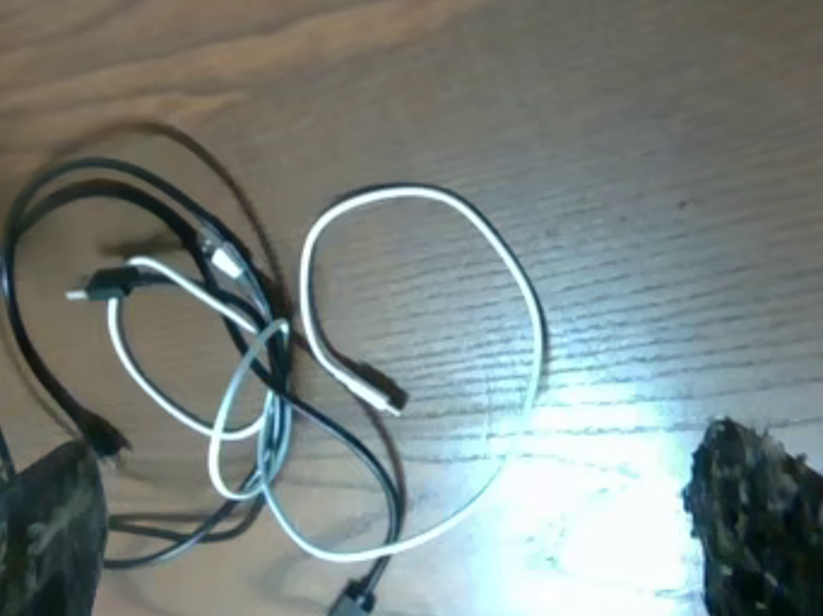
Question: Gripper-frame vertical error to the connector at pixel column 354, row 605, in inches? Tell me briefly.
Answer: Estimate: 9.0 in down.

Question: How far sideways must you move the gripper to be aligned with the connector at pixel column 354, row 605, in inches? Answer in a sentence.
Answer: That's 0.5 in to the left.

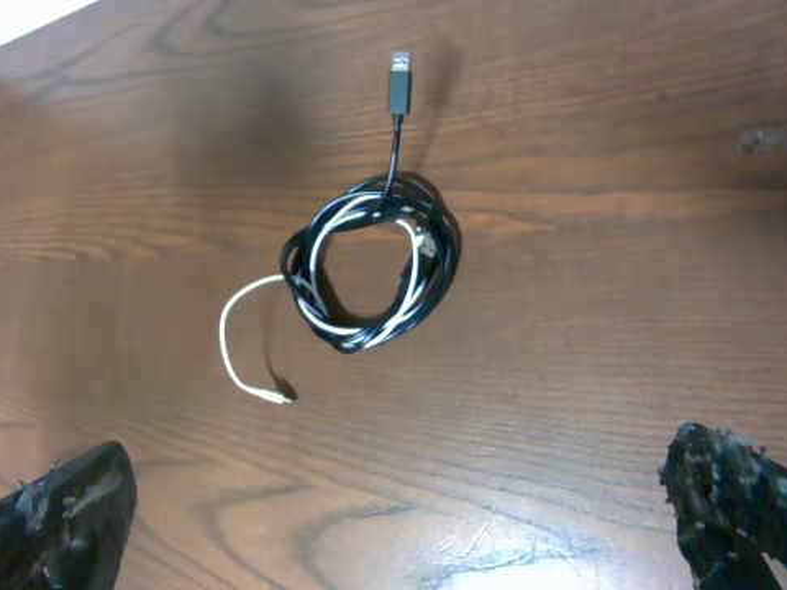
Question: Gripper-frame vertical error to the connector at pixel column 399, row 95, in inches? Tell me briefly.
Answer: Estimate: 1.7 in up.

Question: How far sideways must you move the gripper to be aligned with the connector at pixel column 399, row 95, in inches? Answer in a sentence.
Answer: That's 0.3 in to the right.

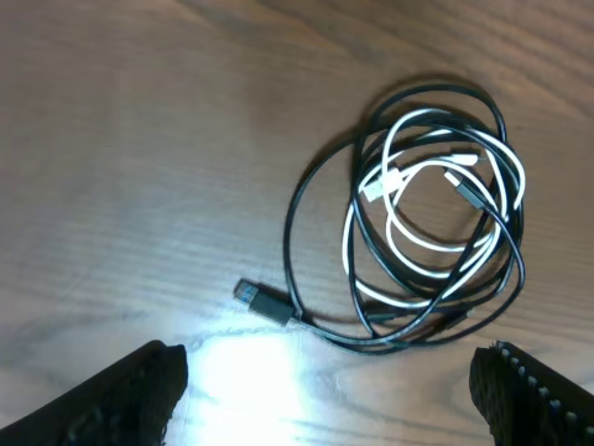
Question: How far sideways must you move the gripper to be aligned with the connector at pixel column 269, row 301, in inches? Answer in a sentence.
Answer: That's 1.6 in to the left.

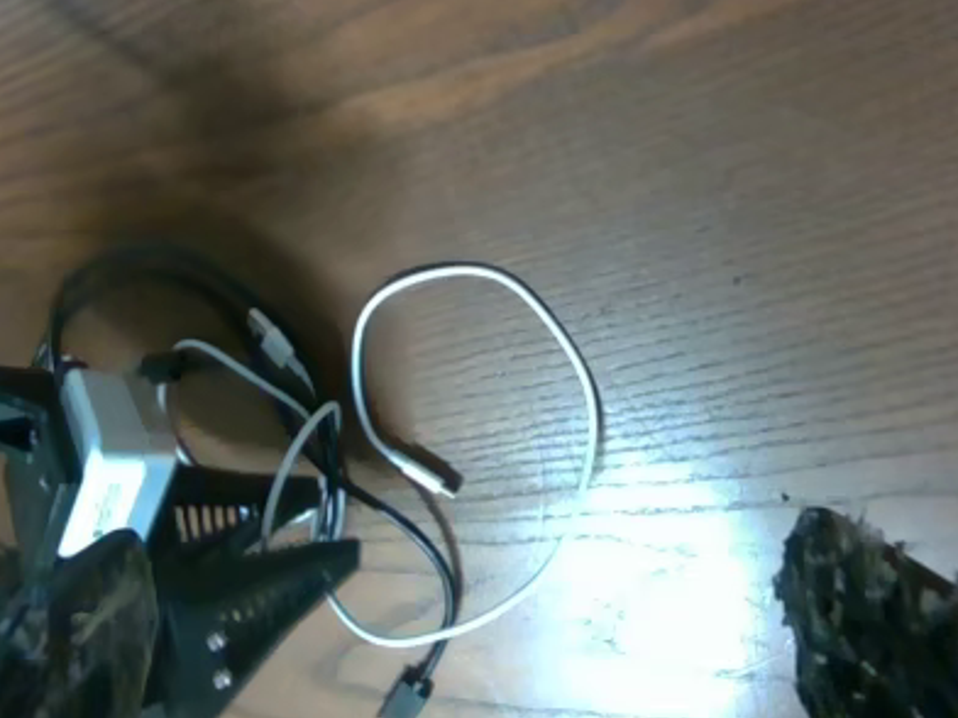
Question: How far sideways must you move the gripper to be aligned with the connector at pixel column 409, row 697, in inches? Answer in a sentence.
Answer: That's 0.7 in to the left.

